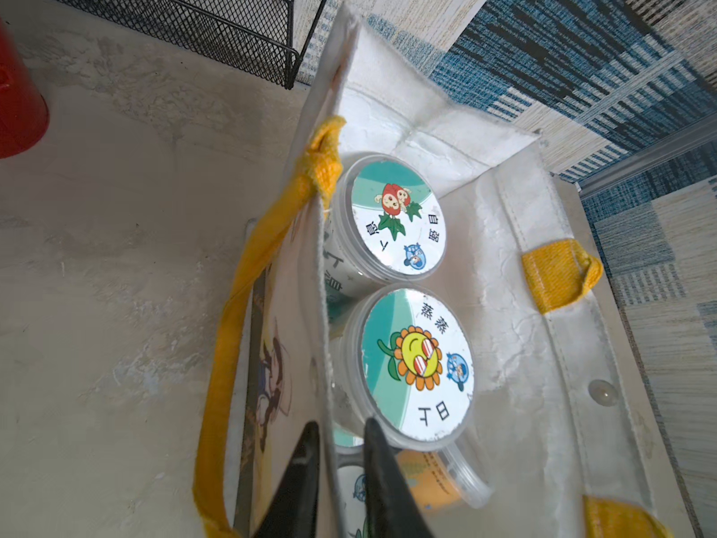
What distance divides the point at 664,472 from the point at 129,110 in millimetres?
968

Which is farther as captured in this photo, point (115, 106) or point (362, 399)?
point (115, 106)

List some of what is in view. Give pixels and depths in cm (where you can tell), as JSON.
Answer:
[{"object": "clear plastic seed jars", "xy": [417, 367]}, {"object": "boxy white canvas bag", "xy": [440, 139], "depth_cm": 21.1}]

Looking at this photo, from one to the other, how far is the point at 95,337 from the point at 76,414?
53 mm

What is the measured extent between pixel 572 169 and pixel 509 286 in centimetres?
65.0

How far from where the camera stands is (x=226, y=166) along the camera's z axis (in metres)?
0.332

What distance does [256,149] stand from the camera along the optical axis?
1.169 feet

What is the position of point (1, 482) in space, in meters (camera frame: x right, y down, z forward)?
(-0.240, 0.135, 0.193)

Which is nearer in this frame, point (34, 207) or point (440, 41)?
point (34, 207)

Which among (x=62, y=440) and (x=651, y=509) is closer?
(x=651, y=509)

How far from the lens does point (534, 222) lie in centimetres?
22.4

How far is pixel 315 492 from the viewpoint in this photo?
72 millimetres

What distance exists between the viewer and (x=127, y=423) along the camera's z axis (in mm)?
232

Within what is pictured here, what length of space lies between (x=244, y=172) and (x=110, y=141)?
128mm

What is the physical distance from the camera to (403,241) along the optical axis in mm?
190

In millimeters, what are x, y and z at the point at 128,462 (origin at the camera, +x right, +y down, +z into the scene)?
(-177, 140, 226)

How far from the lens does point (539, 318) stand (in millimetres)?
217

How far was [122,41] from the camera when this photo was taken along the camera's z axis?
1.037 feet
